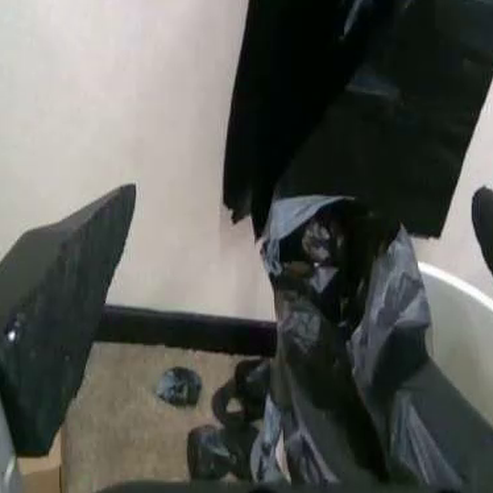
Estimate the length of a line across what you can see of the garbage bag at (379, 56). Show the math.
Actual size: about 29.9 cm
Opposite edges: (243, 34), (492, 75)
Size in the image = sqrt((492 - 243)^2 + (75 - 34)^2) = 252 px
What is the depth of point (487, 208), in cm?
11.7
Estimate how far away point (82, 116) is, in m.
0.52
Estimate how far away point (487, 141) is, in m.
0.60
